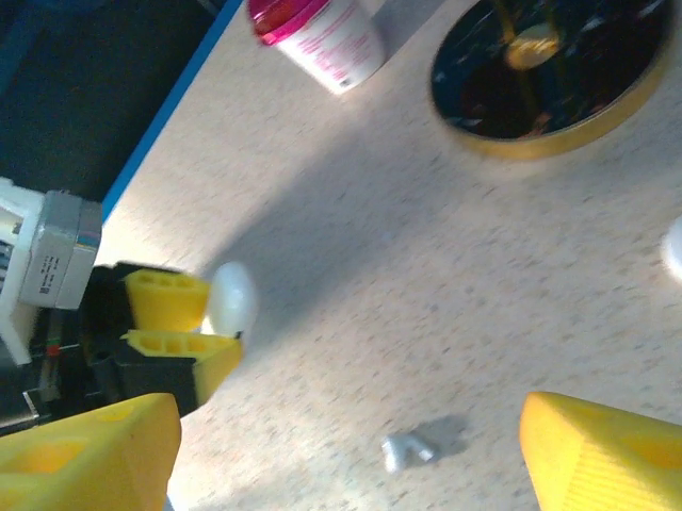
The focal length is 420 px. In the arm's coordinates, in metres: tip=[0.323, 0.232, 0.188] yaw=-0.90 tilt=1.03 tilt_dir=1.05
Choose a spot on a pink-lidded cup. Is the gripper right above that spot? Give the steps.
Pink-lidded cup: at (330, 37)
Where the gripper would land: (518, 442)
Error right in the picture ≈ -0.077 m
Error up in the picture ≈ 0.310 m
Picture right, in the arm's axes = (cos(yaw), sin(yaw)) = (cos(-0.90), sin(-0.90)) = (0.622, -0.783)
Picture up, in the arm's axes = (-sin(yaw), cos(yaw)) = (0.783, 0.622)
Move = error right × picture right + error up × picture up = -0.077 × (0.622, -0.783) + 0.310 × (0.783, 0.622) = (0.195, 0.253) m
Target = tip + move = (0.323, 0.232) + (0.195, 0.253) = (0.518, 0.485) m
Distance to move = √(0.195² + 0.253²) = 0.319 m
Lined up (within 0.02 m)? 0.319 ≥ 0.02, so no
